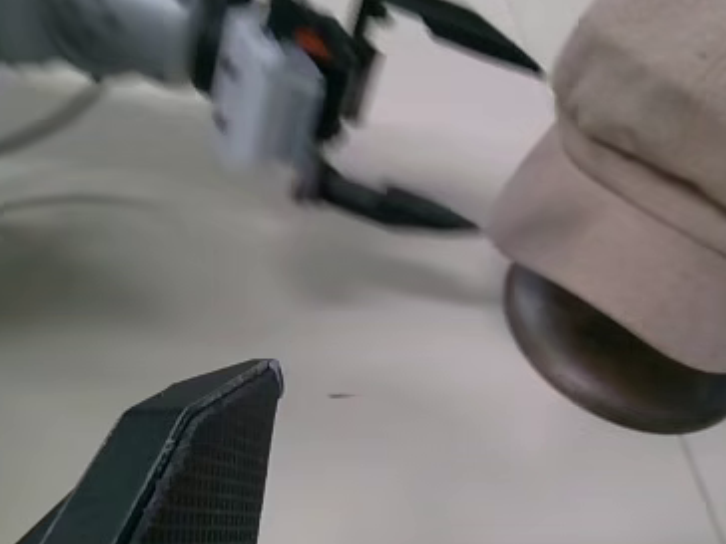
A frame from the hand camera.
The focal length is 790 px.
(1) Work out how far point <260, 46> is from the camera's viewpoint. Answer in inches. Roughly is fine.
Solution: 13 inches
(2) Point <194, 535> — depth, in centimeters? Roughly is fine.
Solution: 7 centimeters
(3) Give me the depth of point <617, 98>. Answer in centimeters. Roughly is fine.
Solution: 33 centimeters
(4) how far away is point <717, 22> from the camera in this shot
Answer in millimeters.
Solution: 301 millimeters
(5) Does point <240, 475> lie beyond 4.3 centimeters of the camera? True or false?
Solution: true
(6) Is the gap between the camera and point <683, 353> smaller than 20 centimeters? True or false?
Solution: false
